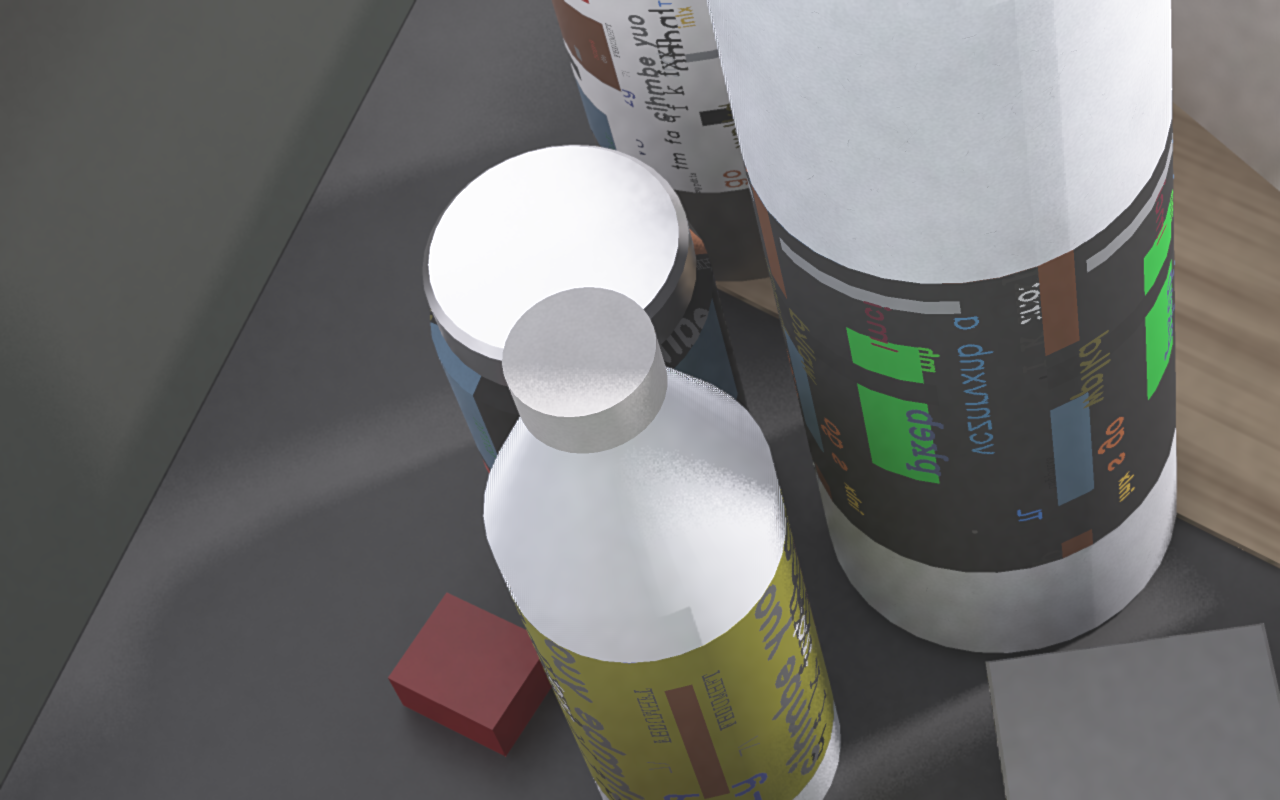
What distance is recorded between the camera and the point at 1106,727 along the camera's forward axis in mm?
572

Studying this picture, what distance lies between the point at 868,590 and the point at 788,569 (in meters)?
0.09

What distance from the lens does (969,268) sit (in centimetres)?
50.2

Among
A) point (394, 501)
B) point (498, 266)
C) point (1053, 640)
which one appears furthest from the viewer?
point (394, 501)

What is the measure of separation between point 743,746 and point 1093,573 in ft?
0.32

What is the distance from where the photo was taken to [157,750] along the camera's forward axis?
26.10 inches

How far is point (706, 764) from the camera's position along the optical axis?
0.58 m

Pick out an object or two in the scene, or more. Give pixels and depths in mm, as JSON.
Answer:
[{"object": "bottle", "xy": [655, 565], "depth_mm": 515}]

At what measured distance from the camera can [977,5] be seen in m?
0.44

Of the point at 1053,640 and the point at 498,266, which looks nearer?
the point at 498,266

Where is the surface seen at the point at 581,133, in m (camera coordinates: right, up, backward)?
(-0.017, 0.077, -0.751)

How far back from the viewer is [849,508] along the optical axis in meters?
0.61

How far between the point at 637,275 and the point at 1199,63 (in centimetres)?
19.5

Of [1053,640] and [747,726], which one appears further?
[1053,640]

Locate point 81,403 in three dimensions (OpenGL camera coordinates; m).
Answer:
(-0.175, -0.001, -0.811)

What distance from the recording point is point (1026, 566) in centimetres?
59.8

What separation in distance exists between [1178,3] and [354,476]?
0.827ft

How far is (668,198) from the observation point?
59.2cm
